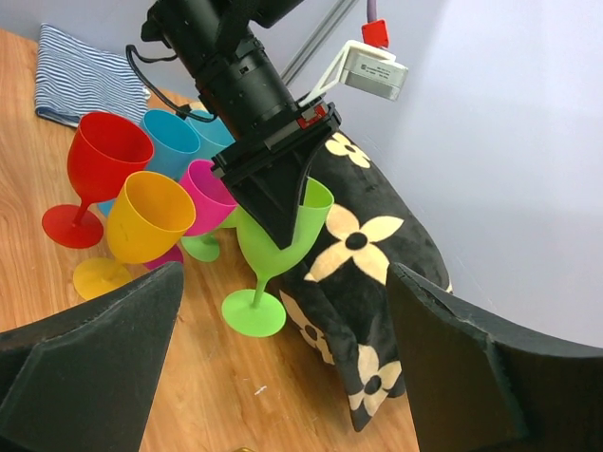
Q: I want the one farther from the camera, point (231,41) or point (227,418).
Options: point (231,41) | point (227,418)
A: point (227,418)
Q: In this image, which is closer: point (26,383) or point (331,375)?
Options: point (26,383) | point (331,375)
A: point (26,383)
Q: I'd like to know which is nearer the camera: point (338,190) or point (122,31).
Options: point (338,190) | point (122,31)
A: point (338,190)
